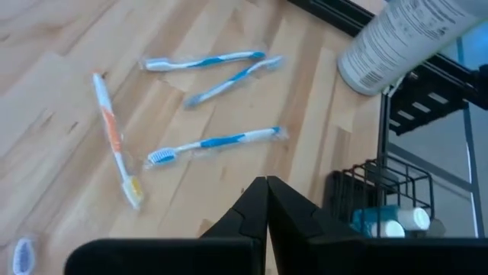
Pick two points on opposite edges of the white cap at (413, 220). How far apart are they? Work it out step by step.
Actual size ≈ 2.3 cm
Opposite edges: (413, 208), (413, 230)
Size in the image = 230 - 208 = 22 px
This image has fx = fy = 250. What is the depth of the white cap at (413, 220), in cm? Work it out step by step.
Distance = focal length * actual size / size in the image = 250 * 2.3 / 22 = 26.1 cm
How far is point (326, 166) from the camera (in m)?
0.370
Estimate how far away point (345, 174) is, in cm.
35.5
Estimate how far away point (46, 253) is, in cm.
23.4
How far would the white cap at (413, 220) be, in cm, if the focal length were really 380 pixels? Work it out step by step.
Distance = focal length * actual size / size in the image = 380 * 2.3 / 22 = 39.7 cm
